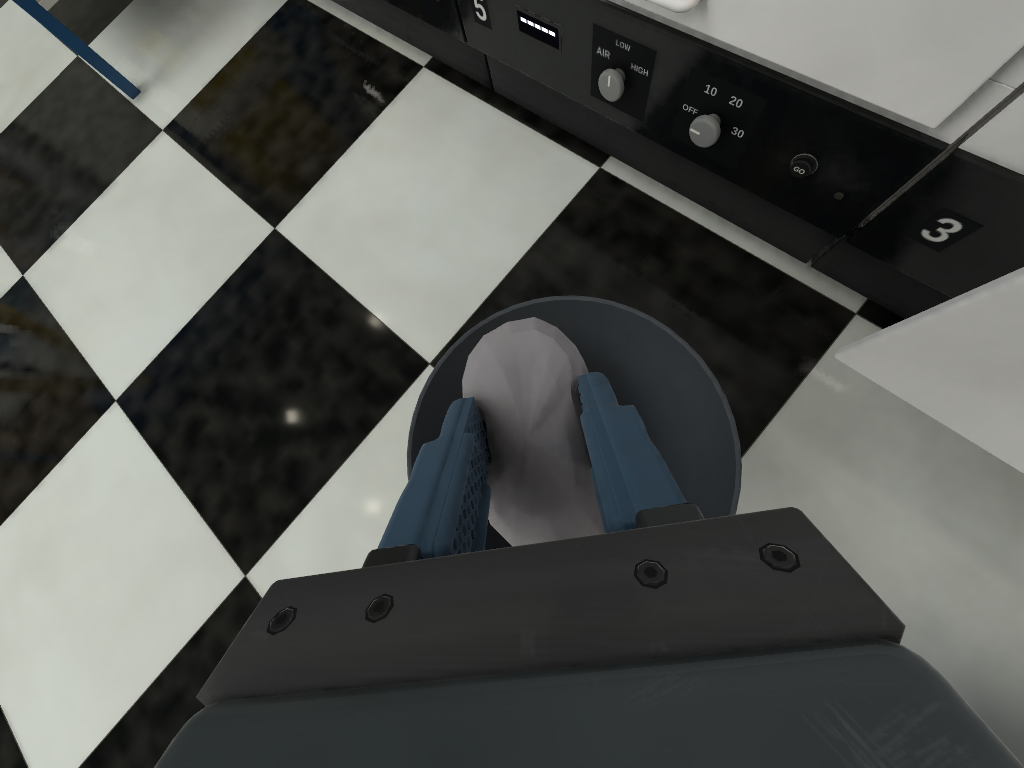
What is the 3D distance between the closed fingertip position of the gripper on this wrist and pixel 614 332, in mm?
243

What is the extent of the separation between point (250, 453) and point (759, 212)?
3.261ft

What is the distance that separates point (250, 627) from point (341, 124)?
1.073 meters

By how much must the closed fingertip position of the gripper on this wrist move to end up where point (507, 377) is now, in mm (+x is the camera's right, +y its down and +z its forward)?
(-10, -15, -4)

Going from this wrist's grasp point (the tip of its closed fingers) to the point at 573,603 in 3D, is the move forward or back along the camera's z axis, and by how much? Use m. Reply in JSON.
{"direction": "back", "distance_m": 0.099}

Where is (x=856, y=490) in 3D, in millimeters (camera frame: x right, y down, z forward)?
(497, 154, 535)

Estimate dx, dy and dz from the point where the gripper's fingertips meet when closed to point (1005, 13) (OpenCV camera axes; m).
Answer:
(0.352, -0.283, 0.118)

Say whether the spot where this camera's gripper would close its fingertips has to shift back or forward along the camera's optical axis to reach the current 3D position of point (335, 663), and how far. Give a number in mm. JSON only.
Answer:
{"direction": "back", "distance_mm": 99}

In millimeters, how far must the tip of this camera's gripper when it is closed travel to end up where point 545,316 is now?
224

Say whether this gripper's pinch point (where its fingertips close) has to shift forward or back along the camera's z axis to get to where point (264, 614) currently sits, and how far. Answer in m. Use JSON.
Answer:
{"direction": "back", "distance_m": 0.088}

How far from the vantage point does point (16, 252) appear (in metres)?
0.948

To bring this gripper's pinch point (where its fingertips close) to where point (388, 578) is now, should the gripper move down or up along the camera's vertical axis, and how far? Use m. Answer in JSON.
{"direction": "down", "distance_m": 0.021}

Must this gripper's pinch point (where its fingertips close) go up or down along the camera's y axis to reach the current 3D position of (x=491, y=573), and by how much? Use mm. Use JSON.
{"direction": "down", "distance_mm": 18}

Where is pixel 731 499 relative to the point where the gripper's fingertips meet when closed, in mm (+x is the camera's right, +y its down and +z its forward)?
(156, 73, 125)

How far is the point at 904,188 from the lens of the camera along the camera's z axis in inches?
16.63

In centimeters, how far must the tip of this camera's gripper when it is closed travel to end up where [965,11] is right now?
46.6

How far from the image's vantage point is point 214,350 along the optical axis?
0.779m

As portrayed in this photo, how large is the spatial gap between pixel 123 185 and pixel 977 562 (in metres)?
1.814

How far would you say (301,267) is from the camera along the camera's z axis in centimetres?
78.6

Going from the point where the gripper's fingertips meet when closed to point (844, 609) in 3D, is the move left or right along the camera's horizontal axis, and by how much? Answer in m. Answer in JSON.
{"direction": "right", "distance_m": 0.032}
